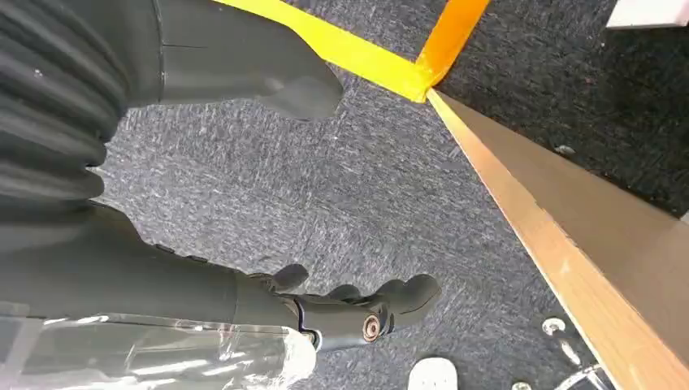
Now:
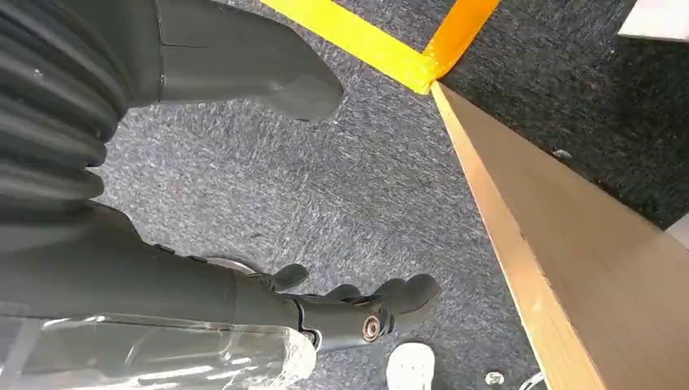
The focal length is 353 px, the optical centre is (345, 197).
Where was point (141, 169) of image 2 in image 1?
[146, 200]
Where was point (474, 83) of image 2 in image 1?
[470, 87]
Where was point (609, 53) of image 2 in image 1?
[600, 46]
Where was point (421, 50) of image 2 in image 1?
[414, 60]
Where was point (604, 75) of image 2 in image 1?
[598, 69]
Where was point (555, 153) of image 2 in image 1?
[557, 149]
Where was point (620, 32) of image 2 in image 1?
[608, 24]
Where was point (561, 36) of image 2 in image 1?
[550, 34]
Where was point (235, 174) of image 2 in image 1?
[239, 197]
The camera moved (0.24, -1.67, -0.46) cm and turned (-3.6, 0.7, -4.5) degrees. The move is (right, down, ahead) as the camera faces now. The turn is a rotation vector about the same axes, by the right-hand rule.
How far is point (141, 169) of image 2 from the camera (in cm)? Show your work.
In image 1: (146, 200)
Lens distortion: small
Corrected for the turn = (146, 200) rotated by (3.6, -0.7, 4.5) degrees = (141, 162)
Parallax in y = 162 - 169 = -7 px, too small to triangulate
Depth ≈ 86.2 cm
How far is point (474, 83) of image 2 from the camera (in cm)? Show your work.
In image 1: (470, 87)
Lens distortion: small
Corrected for the turn = (470, 87) rotated by (3.6, -0.7, 4.5) degrees = (477, 73)
Parallax in y = 73 - 83 = -10 px
Pixels from centre = 73 - 197 = -124 px
Depth = (focal length × move down - pixels from centre × move ahead) / parallax = (353 × (-1.67) - (-124) × (-0.46)) / (-10) = (-589.51 - 57.04) / (-10) = -646.55 / (-10) = 64.7 cm
